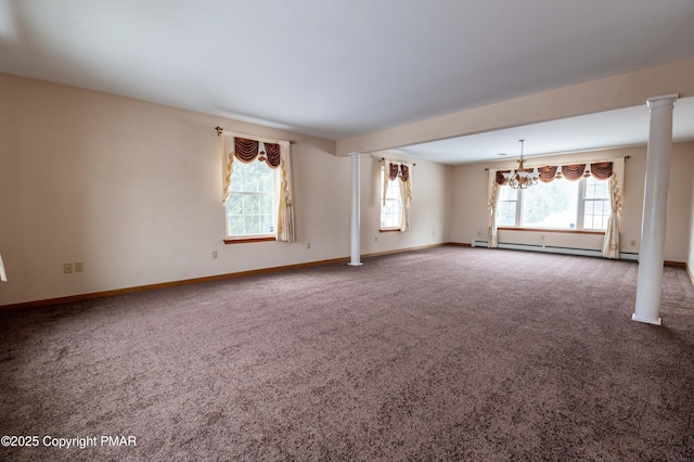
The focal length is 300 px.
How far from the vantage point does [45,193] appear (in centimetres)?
337

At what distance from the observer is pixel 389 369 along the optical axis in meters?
2.06

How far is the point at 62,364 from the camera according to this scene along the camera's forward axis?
2133 mm

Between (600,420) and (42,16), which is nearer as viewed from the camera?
(600,420)

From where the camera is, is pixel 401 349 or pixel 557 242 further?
pixel 557 242

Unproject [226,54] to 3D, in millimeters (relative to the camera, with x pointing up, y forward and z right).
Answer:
(1632, 2758, -1120)

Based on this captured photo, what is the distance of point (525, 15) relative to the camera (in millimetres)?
2162

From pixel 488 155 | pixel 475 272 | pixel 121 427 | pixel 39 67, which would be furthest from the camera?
pixel 488 155

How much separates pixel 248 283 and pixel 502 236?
23.4ft

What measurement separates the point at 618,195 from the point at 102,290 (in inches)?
380

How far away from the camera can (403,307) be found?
11.1 feet

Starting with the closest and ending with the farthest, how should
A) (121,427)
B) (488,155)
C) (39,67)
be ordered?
(121,427) → (39,67) → (488,155)

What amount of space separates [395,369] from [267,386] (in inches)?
33.8

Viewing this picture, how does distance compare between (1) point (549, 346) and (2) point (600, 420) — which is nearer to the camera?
(2) point (600, 420)

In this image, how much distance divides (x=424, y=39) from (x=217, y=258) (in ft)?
13.3

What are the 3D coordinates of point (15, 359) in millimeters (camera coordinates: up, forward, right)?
(-949, 2199, -2447)

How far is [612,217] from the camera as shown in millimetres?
6645

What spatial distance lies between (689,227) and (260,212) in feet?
27.0

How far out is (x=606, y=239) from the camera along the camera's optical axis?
673cm

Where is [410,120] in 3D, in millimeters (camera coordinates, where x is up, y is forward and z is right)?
(1773, 4797, 1022)

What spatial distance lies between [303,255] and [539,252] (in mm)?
6151

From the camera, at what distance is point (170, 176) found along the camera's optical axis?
421 cm

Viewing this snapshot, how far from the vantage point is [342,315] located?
3.14 m
